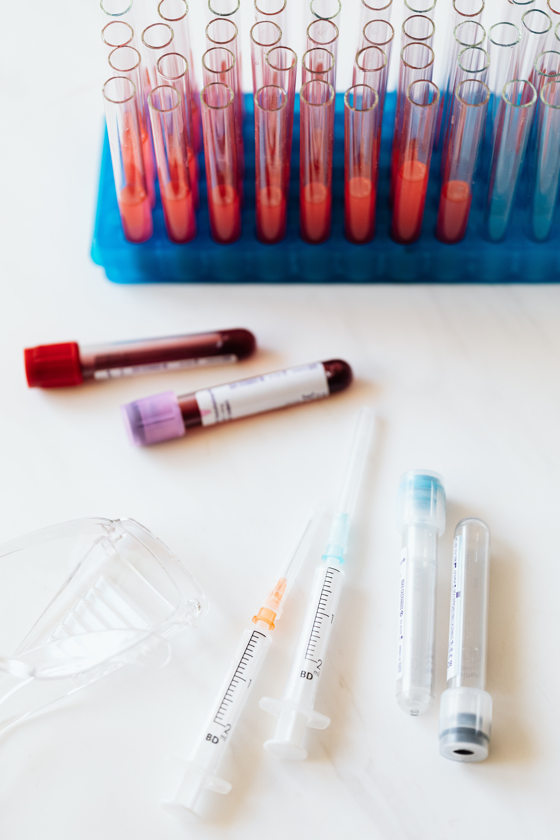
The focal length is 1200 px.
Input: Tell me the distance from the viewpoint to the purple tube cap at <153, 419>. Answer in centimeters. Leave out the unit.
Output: 40.7
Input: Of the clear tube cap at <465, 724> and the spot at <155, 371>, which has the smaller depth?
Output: clear tube cap at <465, 724>
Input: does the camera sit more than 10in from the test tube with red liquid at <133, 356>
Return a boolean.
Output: True
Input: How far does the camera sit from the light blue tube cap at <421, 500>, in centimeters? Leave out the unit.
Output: 38.2
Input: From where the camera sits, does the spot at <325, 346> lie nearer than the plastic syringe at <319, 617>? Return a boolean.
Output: False
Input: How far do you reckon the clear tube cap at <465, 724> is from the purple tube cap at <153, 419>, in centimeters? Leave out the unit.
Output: 14.4
